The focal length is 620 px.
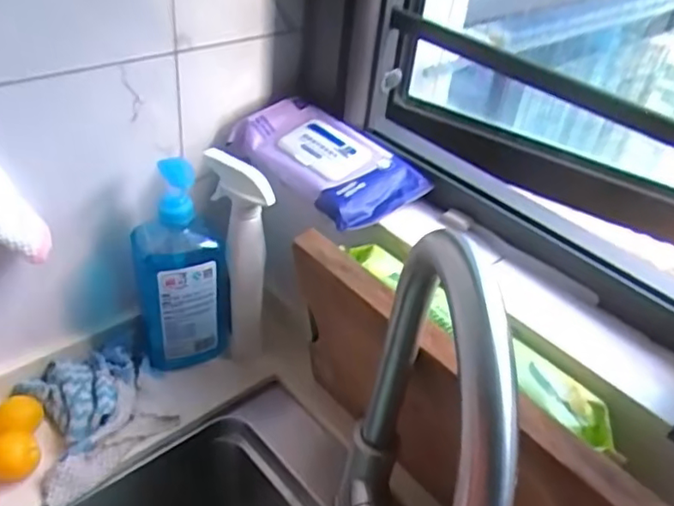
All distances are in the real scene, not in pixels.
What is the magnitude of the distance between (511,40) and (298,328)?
1.974 feet

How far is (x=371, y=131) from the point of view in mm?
724

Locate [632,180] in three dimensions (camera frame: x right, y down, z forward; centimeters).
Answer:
(32.1, -7.9, 67.0)

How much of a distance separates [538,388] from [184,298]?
1.271 ft

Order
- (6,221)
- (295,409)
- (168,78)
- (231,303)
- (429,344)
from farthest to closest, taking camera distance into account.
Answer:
1. (295,409)
2. (231,303)
3. (168,78)
4. (6,221)
5. (429,344)

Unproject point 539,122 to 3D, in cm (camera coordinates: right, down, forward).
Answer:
(38.8, -25.0, 118.1)

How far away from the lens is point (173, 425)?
2.252ft

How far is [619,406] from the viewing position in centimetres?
50.1

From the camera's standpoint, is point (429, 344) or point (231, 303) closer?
point (429, 344)

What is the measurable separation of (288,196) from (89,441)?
0.327m

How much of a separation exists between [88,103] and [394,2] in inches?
13.24

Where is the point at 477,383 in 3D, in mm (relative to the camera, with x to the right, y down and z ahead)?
(67, 63, 295)

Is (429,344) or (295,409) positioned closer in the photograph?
(429,344)

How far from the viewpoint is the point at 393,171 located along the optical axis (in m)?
0.652

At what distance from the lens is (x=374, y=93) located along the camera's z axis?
0.698 m

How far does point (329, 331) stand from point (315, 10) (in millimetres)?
383

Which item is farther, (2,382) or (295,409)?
(295,409)

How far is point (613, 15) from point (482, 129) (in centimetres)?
61.9

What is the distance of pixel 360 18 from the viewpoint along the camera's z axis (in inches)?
25.04

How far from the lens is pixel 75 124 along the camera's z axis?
68.6 cm

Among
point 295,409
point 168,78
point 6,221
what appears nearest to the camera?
point 6,221

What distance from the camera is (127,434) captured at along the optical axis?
2.176ft

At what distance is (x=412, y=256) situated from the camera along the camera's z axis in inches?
16.39
